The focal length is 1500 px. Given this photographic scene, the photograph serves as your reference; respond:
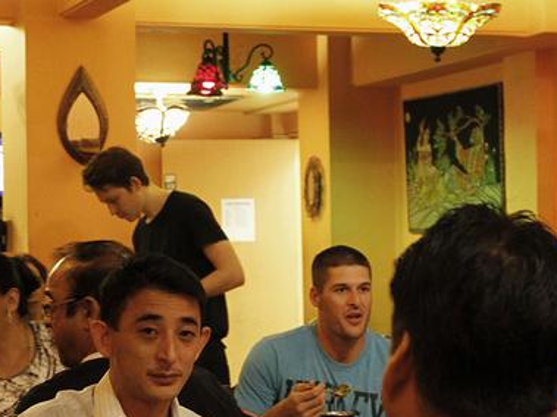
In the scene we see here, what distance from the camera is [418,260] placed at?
69.9 inches

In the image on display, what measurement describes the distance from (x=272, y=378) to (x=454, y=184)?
732 centimetres

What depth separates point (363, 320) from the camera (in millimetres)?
5136

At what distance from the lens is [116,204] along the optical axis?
683 centimetres

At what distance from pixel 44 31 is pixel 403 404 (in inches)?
278

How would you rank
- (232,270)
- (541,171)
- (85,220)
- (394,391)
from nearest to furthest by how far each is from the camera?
(394,391), (232,270), (85,220), (541,171)

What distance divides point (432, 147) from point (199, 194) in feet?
9.74

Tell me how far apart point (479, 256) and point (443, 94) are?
10.8 m

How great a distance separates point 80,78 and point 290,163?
6632 millimetres

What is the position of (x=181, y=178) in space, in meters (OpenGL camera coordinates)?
(-0.96, 0.30, -14.77)

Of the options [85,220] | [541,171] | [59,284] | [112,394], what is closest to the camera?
[112,394]

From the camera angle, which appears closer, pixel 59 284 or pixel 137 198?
pixel 59 284

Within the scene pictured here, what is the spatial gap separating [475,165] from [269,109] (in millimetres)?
4594

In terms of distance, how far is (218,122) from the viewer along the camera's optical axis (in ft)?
55.2

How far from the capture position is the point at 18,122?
8.76 m

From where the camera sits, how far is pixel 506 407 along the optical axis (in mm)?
1712

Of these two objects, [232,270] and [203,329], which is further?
[232,270]

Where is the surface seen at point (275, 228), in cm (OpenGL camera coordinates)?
(-3, -20, -1491)

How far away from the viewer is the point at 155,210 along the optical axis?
22.4ft

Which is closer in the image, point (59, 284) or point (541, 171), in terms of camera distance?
point (59, 284)

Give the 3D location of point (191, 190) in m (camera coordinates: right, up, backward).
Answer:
(-0.86, 0.18, -14.90)

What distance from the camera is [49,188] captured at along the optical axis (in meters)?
8.60

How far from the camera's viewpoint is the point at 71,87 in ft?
28.2
